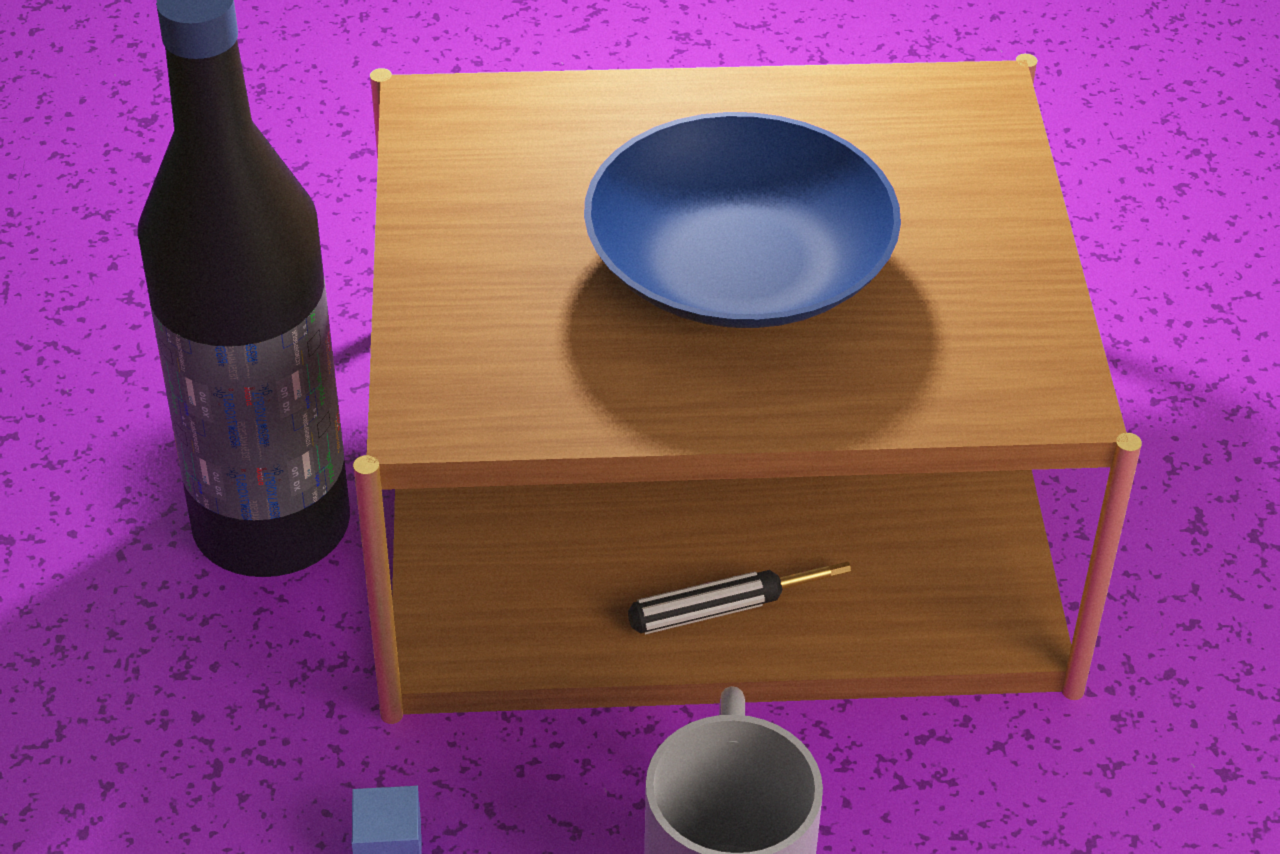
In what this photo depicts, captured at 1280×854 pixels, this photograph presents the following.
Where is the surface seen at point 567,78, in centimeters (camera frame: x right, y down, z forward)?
(-3.4, -16.4, 113.5)

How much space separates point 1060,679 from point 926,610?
6.8cm

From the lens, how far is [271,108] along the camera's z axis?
1377 millimetres

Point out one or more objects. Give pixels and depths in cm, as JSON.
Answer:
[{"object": "mug", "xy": [732, 788], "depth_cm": 99.6}, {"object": "bottle", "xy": [240, 316], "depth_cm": 101.3}]

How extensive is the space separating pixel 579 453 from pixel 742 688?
6.63 inches

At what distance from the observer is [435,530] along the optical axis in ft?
3.719

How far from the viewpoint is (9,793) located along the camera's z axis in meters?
1.044

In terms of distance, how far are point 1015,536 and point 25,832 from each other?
0.468 m

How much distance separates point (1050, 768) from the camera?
3.477 ft

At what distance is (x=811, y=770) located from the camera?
0.946 m

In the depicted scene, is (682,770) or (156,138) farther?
(156,138)

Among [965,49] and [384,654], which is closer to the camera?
[384,654]

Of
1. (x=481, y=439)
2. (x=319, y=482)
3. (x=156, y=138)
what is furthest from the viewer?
(x=156, y=138)

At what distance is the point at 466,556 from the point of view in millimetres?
1122

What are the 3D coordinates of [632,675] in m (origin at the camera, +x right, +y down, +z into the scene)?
(-0.003, 0.111, 1.074)

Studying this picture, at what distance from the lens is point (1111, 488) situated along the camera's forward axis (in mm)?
988

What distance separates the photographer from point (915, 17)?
144.5 centimetres

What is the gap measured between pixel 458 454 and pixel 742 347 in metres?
0.132
